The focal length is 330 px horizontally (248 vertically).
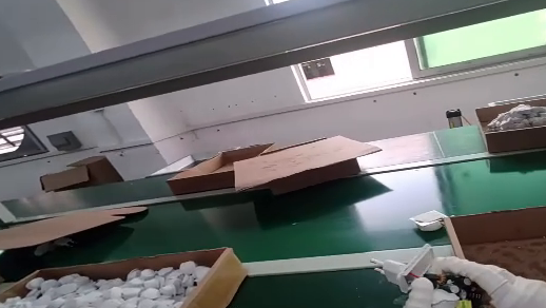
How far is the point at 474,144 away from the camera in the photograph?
0.90 meters

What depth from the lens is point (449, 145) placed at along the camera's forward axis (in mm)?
946

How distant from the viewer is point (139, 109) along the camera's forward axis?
2.54 m

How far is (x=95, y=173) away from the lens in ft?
10.14

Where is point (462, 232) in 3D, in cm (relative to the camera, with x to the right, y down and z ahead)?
(25.7, 14.2, 39.7)

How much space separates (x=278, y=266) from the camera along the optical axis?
0.55m

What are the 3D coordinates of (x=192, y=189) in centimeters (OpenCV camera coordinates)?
(-24.8, 15.7, 115.8)

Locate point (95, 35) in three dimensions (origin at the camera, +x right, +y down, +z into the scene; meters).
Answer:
(-0.966, -0.885, 2.268)

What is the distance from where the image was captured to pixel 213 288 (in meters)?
0.45

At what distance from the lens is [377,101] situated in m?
2.26

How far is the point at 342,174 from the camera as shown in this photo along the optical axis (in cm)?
86.3

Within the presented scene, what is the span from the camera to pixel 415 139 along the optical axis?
3.497ft
